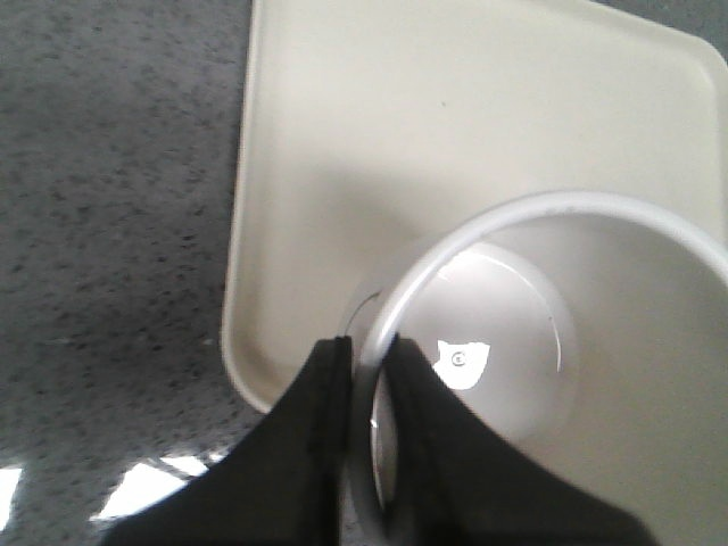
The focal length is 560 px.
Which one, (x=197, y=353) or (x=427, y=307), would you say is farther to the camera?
(x=197, y=353)

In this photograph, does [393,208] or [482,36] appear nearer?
[393,208]

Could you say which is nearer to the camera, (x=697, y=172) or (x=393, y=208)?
(x=393, y=208)

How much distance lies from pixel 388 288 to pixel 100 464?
0.14 meters

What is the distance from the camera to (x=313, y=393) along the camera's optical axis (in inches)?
3.66

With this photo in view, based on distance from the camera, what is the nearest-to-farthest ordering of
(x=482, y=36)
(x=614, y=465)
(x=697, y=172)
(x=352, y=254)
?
(x=614, y=465), (x=352, y=254), (x=482, y=36), (x=697, y=172)

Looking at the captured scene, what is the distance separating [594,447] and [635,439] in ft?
0.04

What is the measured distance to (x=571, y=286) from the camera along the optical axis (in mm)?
173

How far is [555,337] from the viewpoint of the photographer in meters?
0.18

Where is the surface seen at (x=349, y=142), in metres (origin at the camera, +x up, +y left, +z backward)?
(0.047, 0.007, -0.250)

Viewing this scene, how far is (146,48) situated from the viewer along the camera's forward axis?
22.1 centimetres

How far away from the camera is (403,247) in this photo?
0.829ft

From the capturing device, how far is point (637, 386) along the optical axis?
6.36 inches

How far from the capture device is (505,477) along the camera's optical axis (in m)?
0.07

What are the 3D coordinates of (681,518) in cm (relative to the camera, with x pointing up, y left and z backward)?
(-6.7, -7.9, -14.0)

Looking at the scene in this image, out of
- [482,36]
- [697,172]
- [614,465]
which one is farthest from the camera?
[697,172]

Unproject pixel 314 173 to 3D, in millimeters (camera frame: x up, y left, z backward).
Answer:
(32, 22, -241)

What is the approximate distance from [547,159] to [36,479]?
0.26m

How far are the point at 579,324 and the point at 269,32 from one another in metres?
0.17

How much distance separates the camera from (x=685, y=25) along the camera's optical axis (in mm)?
362

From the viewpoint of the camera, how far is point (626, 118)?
322mm

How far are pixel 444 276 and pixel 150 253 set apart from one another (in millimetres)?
111

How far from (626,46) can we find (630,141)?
0.06m
